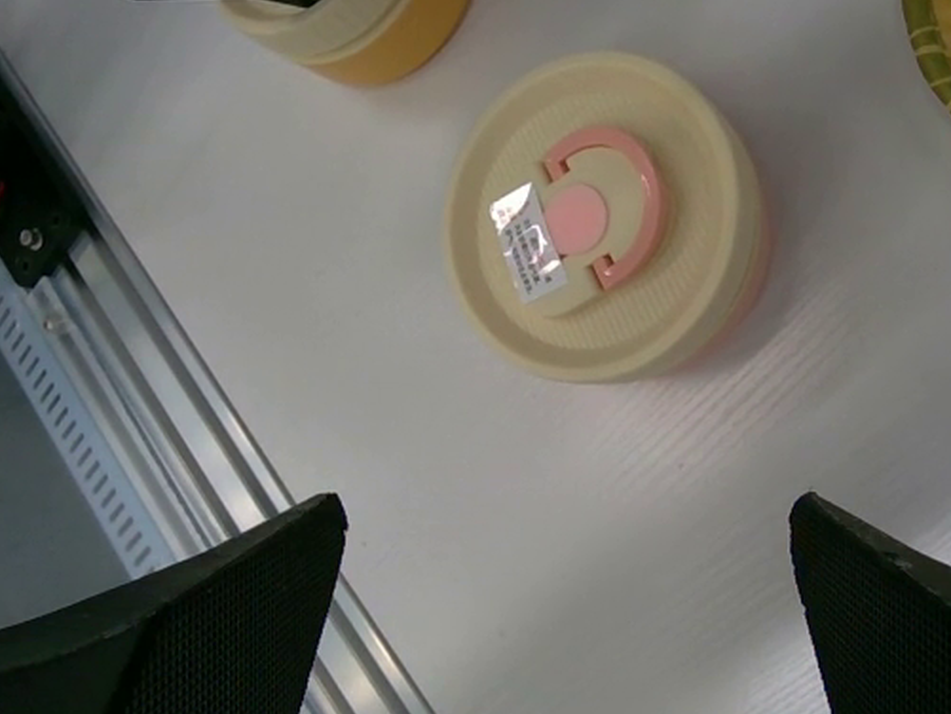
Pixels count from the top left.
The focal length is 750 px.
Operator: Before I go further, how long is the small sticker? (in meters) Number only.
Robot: 0.039
